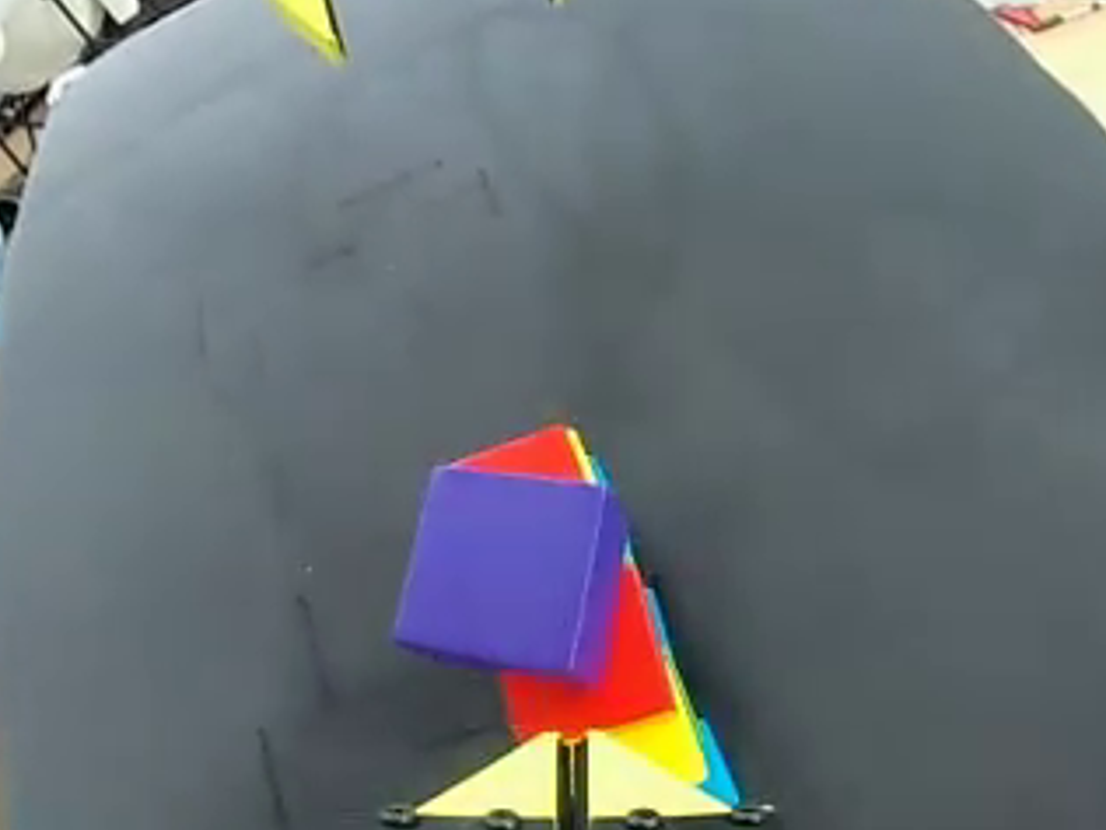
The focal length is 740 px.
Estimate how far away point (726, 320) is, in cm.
29.4
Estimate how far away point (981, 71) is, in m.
0.332
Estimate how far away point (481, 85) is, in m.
0.378
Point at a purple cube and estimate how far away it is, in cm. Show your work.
Pixel: (516, 551)
Opposite edges: (496, 668), (528, 478)
Apparent span = √((528 - 496)² + (668 - 478)²) = 193 px
True span ≈ 3.0 cm
Distance from the camera = focal length × true span / apparent span = 740 × 3.0 / 193 = 11.5 cm
